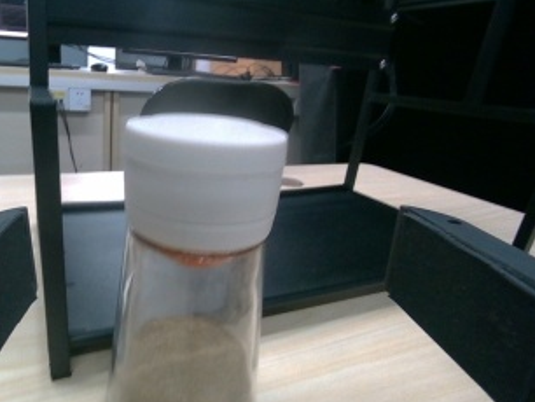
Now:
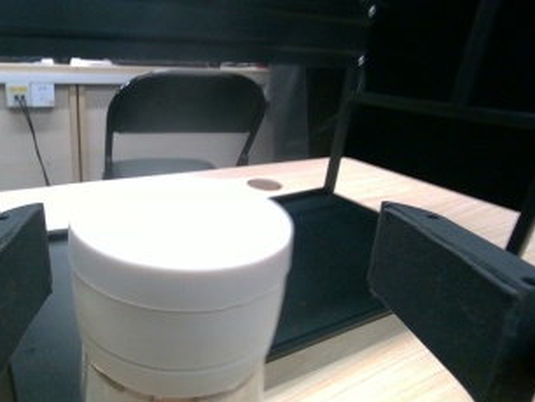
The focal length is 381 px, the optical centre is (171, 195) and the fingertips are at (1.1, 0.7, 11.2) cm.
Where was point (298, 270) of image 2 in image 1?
[312, 246]
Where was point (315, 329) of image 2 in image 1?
[321, 286]
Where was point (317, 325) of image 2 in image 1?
[322, 284]
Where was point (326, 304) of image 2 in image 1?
[333, 272]
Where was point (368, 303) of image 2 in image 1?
[372, 273]
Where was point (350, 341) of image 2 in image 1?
[353, 305]
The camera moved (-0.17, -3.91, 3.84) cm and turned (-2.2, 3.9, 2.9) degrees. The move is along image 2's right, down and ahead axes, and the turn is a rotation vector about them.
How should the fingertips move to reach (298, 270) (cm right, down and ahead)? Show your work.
Same point in image 1: (312, 246)
Lens distortion: small
Corrected for the turn = (312, 246) rotated by (2.2, -3.9, -2.9) degrees = (285, 224)
Parallax in y = 224 - 270 = -46 px
Pixels from centre = 224 - 195 = 29 px
Depth = (focal length * move down - pixels from centre * move ahead) / parallax = (381 * (-3.91) - 29 * 3.84) / (-46) = (-1489.71 - 111.36) / (-46) = -1601.07 / (-46) = 34.8 cm
Right of the camera = (x - centre x) * depth / focal length = (298 - 171) * 34.8 / 381 = 11.6 cm
Down from the camera = (y - centre y) * depth / focal length = (270 - 195) * 34.8 / 381 = 6.9 cm
Offset = (right, down, depth) - fingertips = (11.6, 6.9, 34.8) - (1.1, 0.7, 11.2) = (10.5, 6.2, 23.6) cm
If I closed now, would that point be between the fingertips? no
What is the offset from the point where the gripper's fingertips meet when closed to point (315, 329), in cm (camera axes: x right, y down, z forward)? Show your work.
Same point in image 1: (321, 286)
Lens distortion: small
Corrected for the turn = (321, 286) rotated by (2.2, -3.9, -2.9) degrees = (295, 262)
Parallax in y = 262 - 329 = -67 px
Pixels from centre = 262 - 195 = 67 px
Depth = (focal length * move down - pixels from centre * move ahead) / parallax = (381 * (-3.91) - 67 * 3.84) / (-67) = (-1489.71 - 257.28) / (-67) = -1746.99 / (-67) = 26.1 cm
Right of the camera ≈ 10.0 cm
Down from the camera ≈ 9.3 cm
Offset = (right, down, depth) - fingertips = (10.0, 9.3, 26.1) - (1.1, 0.7, 11.2) = (8.9, 8.6, 14.9) cm
If I closed now, would that point be between the fingertips? no
